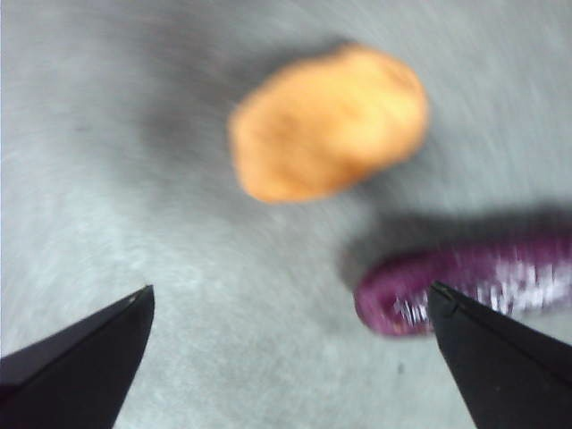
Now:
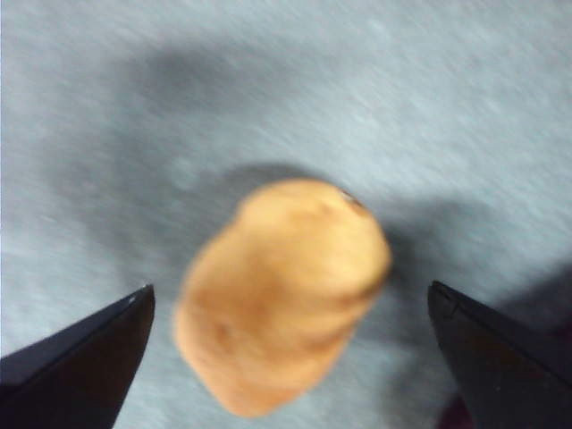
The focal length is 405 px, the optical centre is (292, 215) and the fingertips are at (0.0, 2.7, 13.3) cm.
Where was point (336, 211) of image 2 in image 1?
[399, 77]
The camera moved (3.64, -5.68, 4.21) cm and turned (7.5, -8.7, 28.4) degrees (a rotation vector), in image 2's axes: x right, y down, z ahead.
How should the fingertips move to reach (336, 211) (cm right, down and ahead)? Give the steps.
Same point in image 1: (399, 77)
Lens distortion: small
Without the rotation = (399, 77) rotated by (-7.5, 8.7, -28.4) degrees = (392, 80)
Disparity in y = 80 - 211 = -131 px
Pixels from centre = 80 - 215 = -135 px
Depth = (focal length * move down - pixels from centre * move ahead) / disparity = (405 * (-5.68) - (-135) * 4.21) / (-131) = (-2300.4 - (-568.35)) / (-131) = -1732.05 / (-131) = 13.2 cm
Right of the camera = (x - centre x) * depth / focal length = (336 - 292) * 13.2 / 405 = 1.4 cm
Down from the camera = (y - centre y) * depth / focal length = (211 - 215) * 13.2 / 405 = -0.1 cm
Offset = (right, down, depth) - fingertips = (1.4, -0.1, 13.2) - (0.0, 2.7, 13.3) = (1.4, -2.8, -0.1) cm
Between the fingers? no
